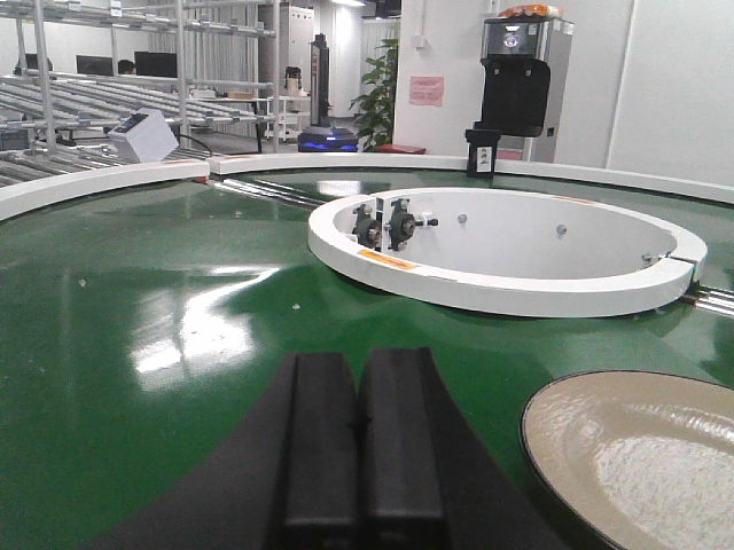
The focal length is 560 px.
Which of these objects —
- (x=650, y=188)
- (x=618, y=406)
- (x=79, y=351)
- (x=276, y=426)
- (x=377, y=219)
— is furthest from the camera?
(x=650, y=188)

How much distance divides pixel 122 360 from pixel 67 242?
38.0 cm

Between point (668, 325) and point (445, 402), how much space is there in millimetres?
612

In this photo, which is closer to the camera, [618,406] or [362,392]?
[362,392]

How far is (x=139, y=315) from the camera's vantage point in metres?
0.58

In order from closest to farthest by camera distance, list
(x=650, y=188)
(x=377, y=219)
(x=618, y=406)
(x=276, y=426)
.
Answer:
(x=276, y=426)
(x=618, y=406)
(x=377, y=219)
(x=650, y=188)

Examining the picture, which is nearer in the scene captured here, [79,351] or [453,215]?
[79,351]

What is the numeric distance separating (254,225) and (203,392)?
0.51 meters

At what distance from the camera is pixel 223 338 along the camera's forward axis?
53.8cm

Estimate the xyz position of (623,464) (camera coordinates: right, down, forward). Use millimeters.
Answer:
(171, 136, 362)

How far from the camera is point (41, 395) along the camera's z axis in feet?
1.41

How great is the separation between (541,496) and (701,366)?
0.28 metres

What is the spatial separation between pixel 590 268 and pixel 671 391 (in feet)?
2.22

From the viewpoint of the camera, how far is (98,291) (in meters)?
0.63

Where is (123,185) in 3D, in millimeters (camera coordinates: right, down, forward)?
(-469, -133, 1156)

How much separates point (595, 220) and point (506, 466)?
774mm

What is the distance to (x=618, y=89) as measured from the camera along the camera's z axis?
10.660 feet

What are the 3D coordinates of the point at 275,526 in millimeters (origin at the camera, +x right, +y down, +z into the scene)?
(-10, 35, 72)

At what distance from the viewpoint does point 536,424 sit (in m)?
0.37

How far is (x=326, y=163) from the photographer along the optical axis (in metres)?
1.55

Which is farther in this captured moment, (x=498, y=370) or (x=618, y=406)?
(x=498, y=370)

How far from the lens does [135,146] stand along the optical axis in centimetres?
162.0

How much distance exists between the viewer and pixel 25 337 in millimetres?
518
